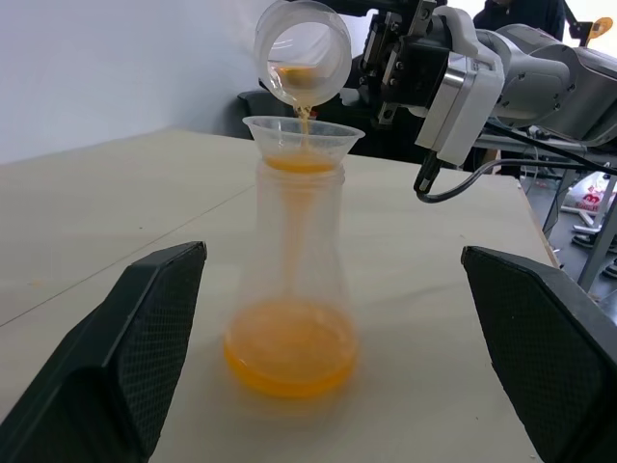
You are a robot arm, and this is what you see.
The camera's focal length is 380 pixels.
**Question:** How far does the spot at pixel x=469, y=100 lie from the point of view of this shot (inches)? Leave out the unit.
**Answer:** 7.4

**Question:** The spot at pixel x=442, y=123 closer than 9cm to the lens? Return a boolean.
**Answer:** false

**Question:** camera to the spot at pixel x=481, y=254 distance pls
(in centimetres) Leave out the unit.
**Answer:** 9.3

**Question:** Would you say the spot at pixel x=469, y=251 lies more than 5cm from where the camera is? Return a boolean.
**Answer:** true

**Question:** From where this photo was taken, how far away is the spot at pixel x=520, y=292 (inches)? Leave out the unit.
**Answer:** 3.0

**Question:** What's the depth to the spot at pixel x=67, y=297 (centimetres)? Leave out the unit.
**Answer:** 31.3

